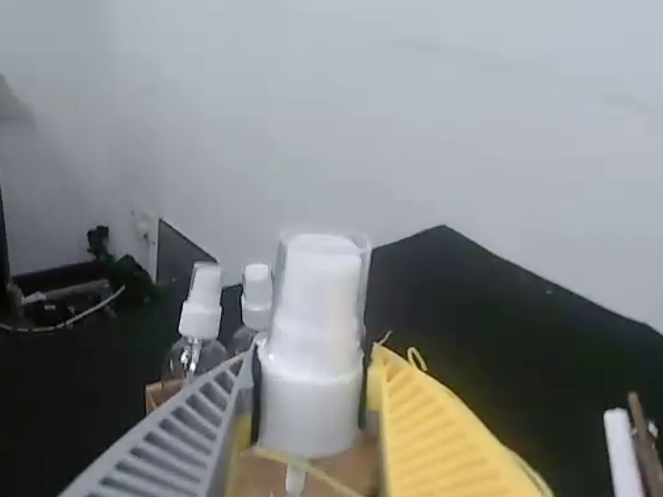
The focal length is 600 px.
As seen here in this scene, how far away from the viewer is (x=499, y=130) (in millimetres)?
715

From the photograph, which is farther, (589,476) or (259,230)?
(259,230)

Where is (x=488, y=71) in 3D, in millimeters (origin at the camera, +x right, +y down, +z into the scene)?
(186, -209, 711)

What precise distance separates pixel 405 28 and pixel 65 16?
109.9 centimetres

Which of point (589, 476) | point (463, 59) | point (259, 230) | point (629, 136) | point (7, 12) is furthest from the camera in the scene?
point (7, 12)

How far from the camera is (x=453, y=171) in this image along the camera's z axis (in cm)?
77.5

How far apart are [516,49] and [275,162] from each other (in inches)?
19.23

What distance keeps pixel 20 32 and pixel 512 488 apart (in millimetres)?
1752

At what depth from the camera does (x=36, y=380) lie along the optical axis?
0.469 m

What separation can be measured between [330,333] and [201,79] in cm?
112.9

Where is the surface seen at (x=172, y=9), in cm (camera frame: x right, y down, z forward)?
(-31.0, -46.6, 118.4)

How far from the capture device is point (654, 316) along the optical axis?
623 millimetres

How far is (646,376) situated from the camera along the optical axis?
0.566 meters

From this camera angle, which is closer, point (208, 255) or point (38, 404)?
point (38, 404)

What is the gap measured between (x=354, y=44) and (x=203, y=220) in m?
0.569

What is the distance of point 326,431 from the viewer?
0.124m

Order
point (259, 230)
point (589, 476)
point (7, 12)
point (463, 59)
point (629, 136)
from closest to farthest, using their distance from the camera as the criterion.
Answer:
point (589, 476) < point (629, 136) < point (463, 59) < point (259, 230) < point (7, 12)

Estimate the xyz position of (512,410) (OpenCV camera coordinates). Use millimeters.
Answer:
(152, 136, 501)

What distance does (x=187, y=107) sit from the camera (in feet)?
4.025

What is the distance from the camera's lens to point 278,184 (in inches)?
41.72

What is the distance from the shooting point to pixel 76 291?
5.148 feet

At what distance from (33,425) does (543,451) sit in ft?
1.242
